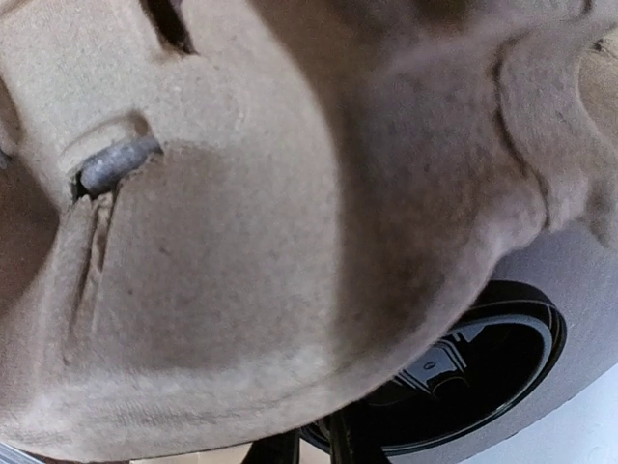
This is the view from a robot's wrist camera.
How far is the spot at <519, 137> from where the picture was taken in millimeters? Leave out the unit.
67

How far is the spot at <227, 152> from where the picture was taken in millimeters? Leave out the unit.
51

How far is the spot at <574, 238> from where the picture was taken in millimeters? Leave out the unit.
95

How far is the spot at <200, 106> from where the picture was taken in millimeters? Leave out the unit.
50

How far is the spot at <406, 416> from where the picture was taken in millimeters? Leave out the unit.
112

